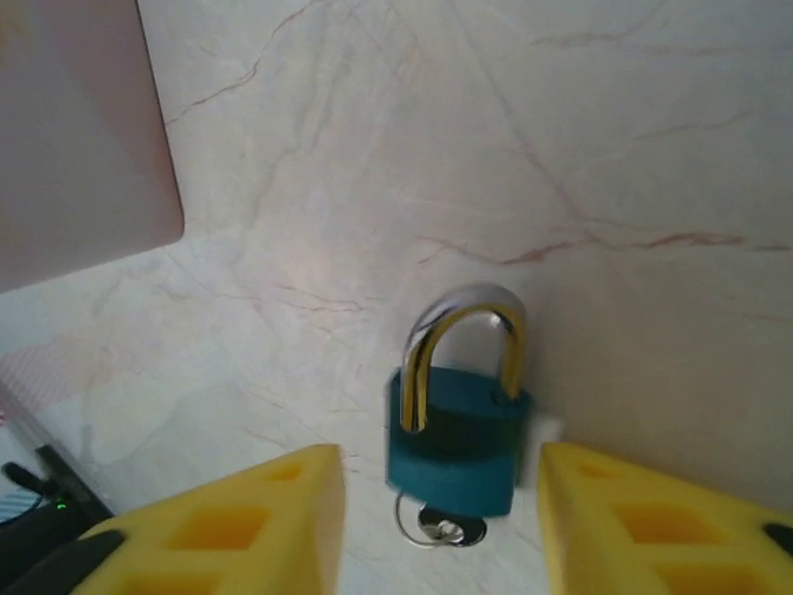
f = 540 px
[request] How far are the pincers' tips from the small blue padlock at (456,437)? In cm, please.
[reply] roughly 0.8 cm
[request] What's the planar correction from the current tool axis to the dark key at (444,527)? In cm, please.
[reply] right: 0.1 cm and down: 2.3 cm
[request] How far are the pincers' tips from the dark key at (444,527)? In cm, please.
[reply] roughly 2.4 cm
